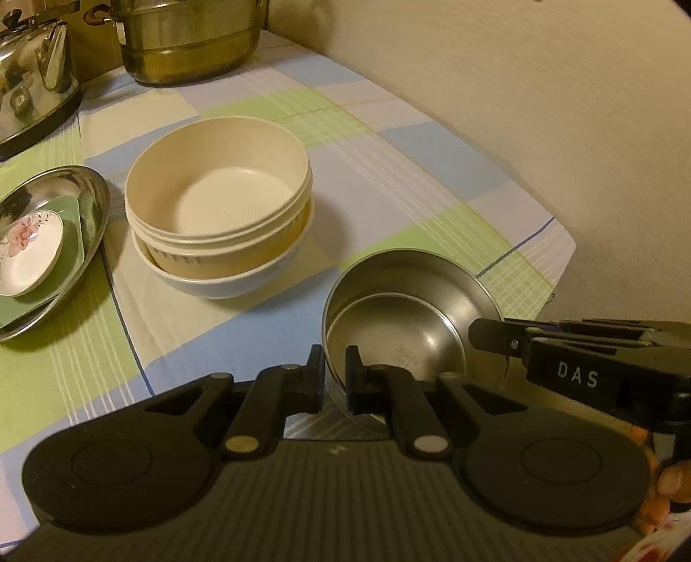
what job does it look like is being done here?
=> picking up or moving a metal bowl
Work out how far the point at (201,223) is from the checked cloth located at (389,172). Tell me briefly.
=> Roughly 21.2 cm.
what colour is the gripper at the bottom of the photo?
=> the gripper is black.
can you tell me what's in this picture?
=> a gripper is reaching over a table with a checked cloth, where there are stacked bowls, a metal bowl, a kettle, a pot and a small flowered dish.
What distance separates the stacked cream bowls located at (220,202) from the camera? Answer in a sentence.
=> It's roughly 23.1 cm from the lens.
Please determine how far apart the steel bowl located at (400,311) and the stacked cream bowls located at (220,202) are. Tell me briefly.
=> Approximately 15.6 cm.
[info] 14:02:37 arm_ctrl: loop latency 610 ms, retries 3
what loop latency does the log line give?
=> 610 ms
Of the steel bowl located at (400,311) and the checked cloth located at (389,172), is the latter farther from the camera?
=> yes
